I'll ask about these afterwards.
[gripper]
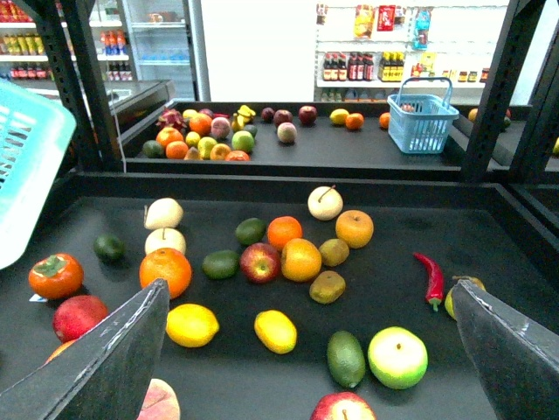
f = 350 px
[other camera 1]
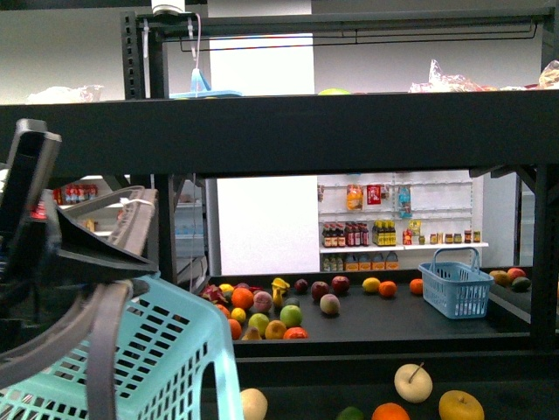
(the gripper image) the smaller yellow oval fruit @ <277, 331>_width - 5.7 centimetres
